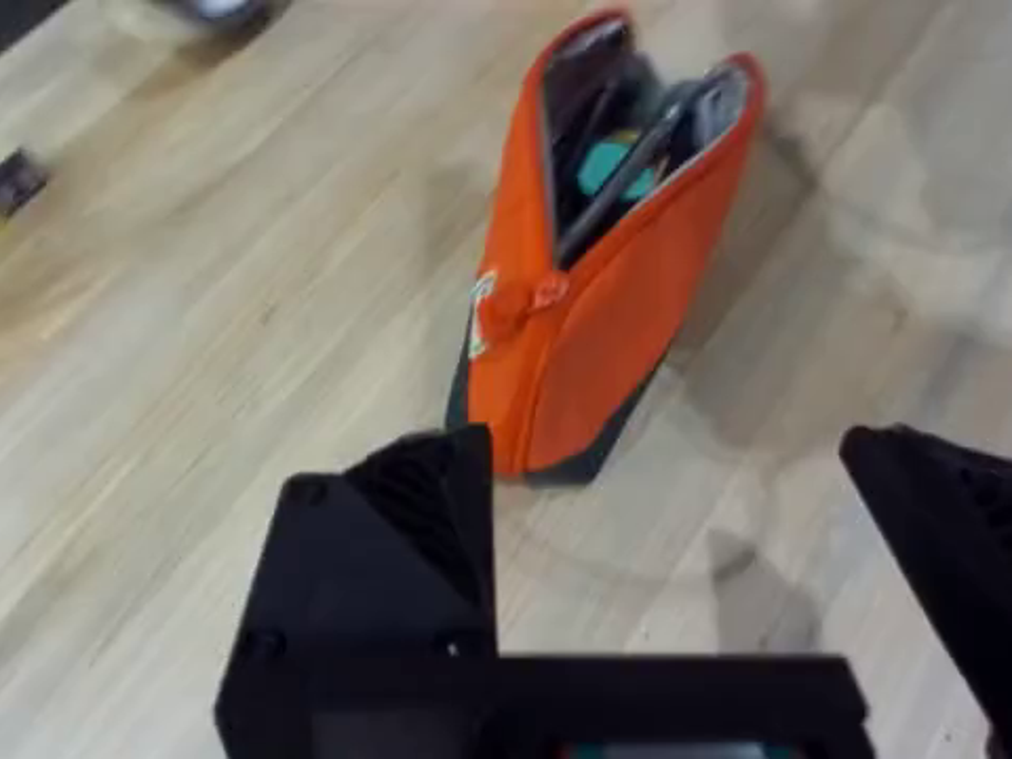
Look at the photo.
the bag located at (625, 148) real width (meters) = 0.10
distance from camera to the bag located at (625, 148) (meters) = 0.40
